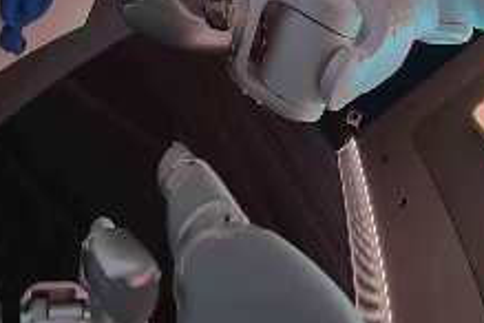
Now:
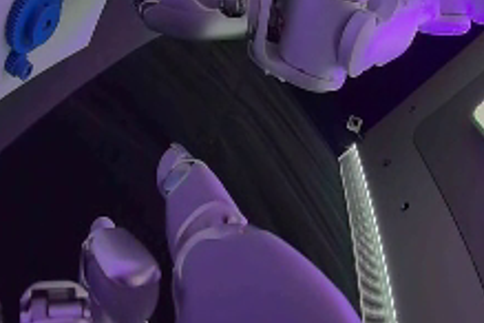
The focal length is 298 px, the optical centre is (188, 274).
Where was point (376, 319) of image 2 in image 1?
[372, 317]
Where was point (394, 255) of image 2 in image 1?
[390, 253]
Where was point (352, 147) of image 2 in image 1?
[351, 140]
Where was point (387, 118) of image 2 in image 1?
[387, 113]
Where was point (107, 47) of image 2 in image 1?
[103, 29]
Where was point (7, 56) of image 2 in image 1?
[1, 30]
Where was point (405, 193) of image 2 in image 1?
[403, 190]
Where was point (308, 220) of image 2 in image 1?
[304, 211]
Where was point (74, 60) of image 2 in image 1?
[70, 39]
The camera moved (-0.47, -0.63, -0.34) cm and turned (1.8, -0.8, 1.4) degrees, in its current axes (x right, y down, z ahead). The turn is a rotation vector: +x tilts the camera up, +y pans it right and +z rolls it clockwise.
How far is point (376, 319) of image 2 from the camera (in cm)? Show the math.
In image 1: (372, 317)
Lens distortion: too large to triangulate
Depth by eye ≈ 155.9 cm
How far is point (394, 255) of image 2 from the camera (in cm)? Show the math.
In image 1: (390, 253)
Lens distortion: too large to triangulate
Depth by eye ≈ 167.7 cm
